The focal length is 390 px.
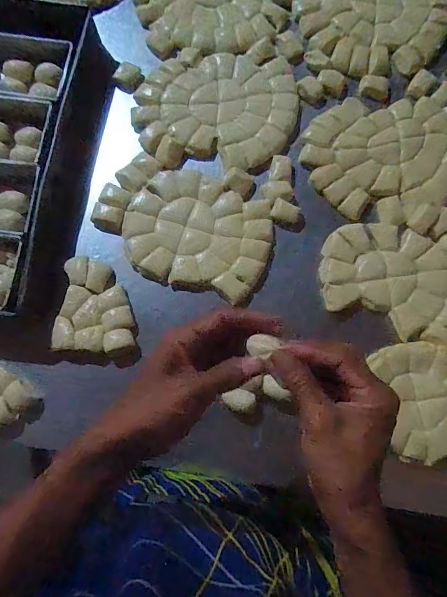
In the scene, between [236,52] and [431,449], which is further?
[236,52]

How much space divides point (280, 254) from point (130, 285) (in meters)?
0.212

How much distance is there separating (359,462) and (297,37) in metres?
0.611

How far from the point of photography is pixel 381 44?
598 mm

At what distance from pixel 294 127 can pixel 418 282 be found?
287 millimetres

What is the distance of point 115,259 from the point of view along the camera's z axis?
1.763 ft

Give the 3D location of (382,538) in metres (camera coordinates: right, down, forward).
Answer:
(0.114, 0.172, 0.280)

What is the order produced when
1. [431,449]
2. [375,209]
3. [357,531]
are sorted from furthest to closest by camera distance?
1. [375,209]
2. [431,449]
3. [357,531]

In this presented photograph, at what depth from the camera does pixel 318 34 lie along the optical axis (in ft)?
1.977

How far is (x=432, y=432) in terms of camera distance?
0.484 m

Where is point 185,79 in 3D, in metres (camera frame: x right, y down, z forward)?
(-0.057, -0.326, 0.582)

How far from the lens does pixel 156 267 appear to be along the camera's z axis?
53.4 cm

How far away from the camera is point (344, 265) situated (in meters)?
0.534

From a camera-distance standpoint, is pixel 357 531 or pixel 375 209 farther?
pixel 375 209

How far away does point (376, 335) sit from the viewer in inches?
20.60

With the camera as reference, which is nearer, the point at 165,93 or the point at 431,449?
the point at 431,449

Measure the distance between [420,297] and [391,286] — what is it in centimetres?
4.1

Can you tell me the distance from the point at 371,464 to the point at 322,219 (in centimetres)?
36.7

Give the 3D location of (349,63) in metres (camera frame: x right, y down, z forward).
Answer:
(0.191, -0.358, 0.595)

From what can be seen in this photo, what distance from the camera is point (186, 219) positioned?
545 mm

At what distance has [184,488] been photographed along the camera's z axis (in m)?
0.442

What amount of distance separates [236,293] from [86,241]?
0.220 m

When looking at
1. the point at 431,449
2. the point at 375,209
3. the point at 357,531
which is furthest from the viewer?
the point at 375,209
